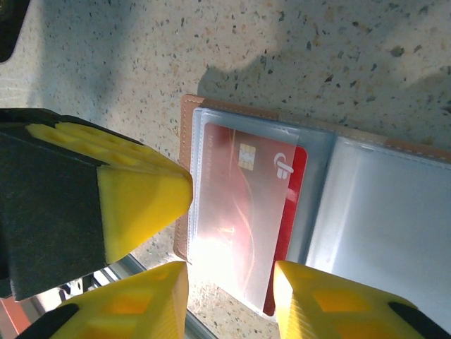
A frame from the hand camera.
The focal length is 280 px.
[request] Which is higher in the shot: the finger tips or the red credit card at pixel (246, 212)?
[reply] In the shot, the red credit card at pixel (246, 212) appears higher than the finger tips.
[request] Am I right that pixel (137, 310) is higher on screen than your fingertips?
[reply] No.
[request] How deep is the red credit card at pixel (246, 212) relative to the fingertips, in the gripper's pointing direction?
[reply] Something like 0.039 metres.
